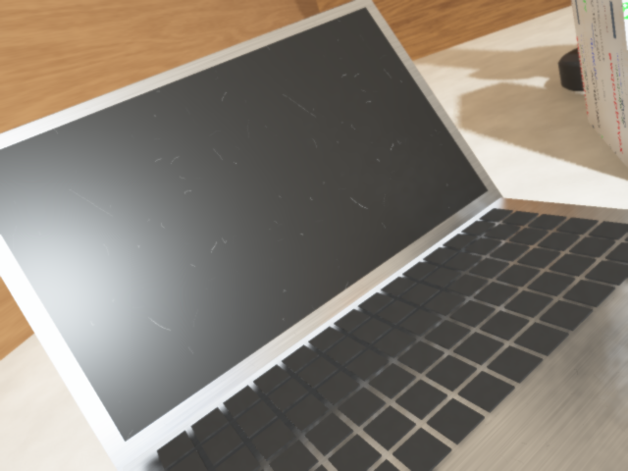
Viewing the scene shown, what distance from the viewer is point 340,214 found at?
30.1 centimetres

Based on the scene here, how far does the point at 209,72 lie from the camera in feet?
0.977

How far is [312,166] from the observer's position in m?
0.303

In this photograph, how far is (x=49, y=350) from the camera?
0.763 feet

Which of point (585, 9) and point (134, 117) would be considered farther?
point (585, 9)

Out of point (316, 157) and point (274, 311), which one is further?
point (316, 157)

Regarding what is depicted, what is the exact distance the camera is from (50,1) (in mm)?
573

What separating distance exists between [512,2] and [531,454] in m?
3.070

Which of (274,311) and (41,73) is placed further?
(41,73)

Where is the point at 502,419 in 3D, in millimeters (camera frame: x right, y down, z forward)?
(72, 70, 176)

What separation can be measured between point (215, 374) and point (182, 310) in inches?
1.55

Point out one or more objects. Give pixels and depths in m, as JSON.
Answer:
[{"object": "laptop", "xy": [311, 272], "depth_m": 0.285}]

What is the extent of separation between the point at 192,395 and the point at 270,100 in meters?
0.187

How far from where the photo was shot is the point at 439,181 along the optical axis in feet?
1.087

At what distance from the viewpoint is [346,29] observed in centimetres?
34.0

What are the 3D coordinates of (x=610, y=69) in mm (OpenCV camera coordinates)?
(209, -117, 327)

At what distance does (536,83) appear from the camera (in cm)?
65.2

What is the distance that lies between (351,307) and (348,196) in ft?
0.239
